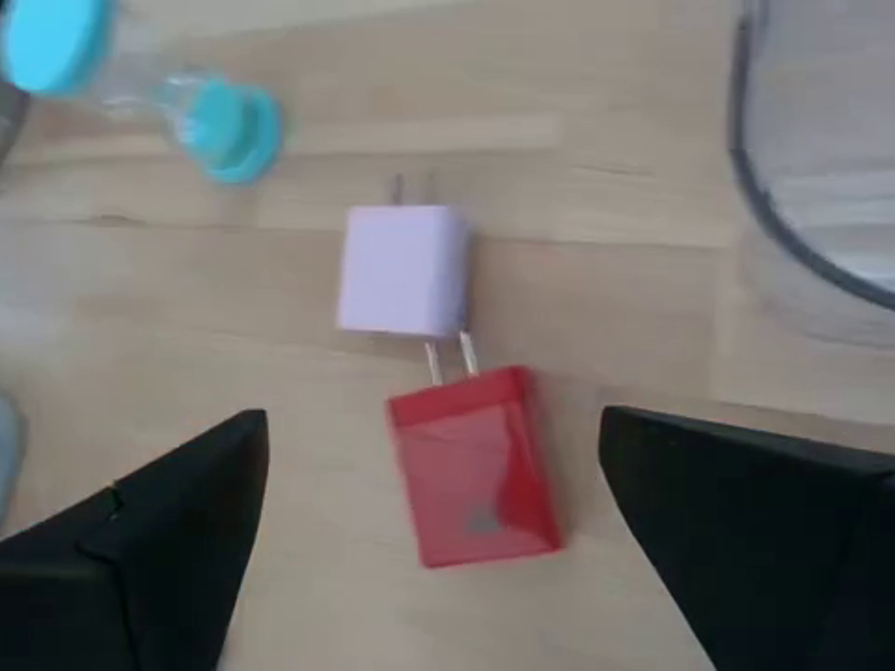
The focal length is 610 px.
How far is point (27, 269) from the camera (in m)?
0.328
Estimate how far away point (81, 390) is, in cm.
29.9
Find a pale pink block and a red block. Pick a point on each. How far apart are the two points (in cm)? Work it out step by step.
Pale pink block: pixel (407, 271), depth ≈ 19.9 cm
Red block: pixel (480, 465), depth ≈ 18.0 cm
Difference in the image plane ≈ 6.3 cm
Depth difference = 19.9 − 18.0 = 1.9 cm
Distance = √(difference in the image plane² + depth difference²) = √(6.3² + 1.9²) = 6.6 cm
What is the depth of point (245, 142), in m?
0.250
